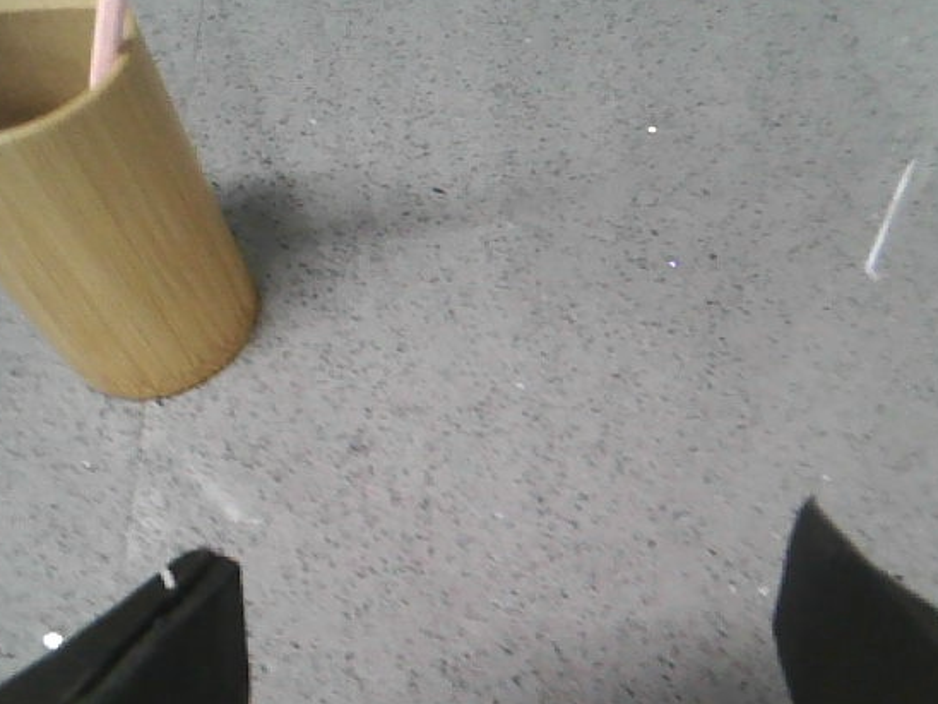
At what distance from the camera does the bamboo cylinder at pixel <98, 221> appear, in centimetres? Digits only.
Answer: 26.1
you're the gripper. is the pink chopstick at pixel <112, 29> less than 42 centimetres from your fingertips? Answer yes or no.
Answer: Yes
As viewed from the wrist camera, by how much is the bamboo cylinder at pixel <98, 221> above or below the gripper's line, in centimetres? Digits only. Count down as positive.
Answer: -2.3
The gripper needs to line up with the bamboo cylinder at pixel <98, 221>; what side-to-side move does that take, in centimetres? Digits only. Count right as positive.
Answer: -12.4
